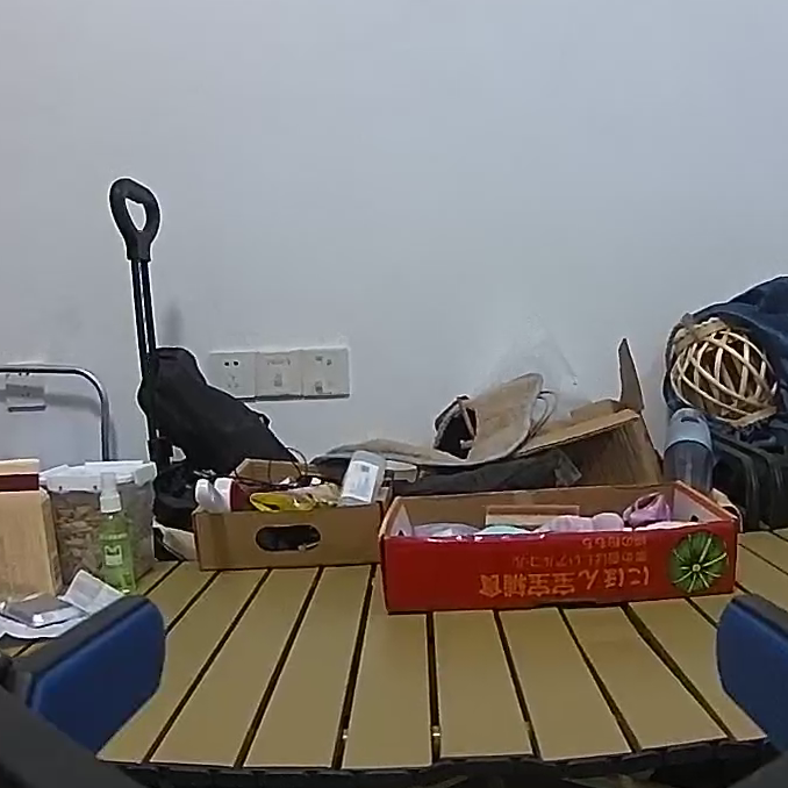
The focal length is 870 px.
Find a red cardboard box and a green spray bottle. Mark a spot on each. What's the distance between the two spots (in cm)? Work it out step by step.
Red cardboard box: pixel (557, 566), depth ≈ 75.2 cm
Green spray bottle: pixel (116, 531), depth ≈ 84.6 cm
Gap across the image ≈ 43.7 cm
Depth gap = 84.6 − 75.2 = 9.4 cm
Distance = √(gap across the image² + depth gap²) = √(43.7² + 9.4²) = 44.7 cm
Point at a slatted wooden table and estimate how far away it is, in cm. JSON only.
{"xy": [330, 660], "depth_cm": 64.7}
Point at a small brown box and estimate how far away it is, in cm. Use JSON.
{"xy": [284, 522], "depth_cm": 93.6}
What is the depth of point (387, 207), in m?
1.519
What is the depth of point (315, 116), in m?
1.507
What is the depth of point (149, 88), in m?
1.492
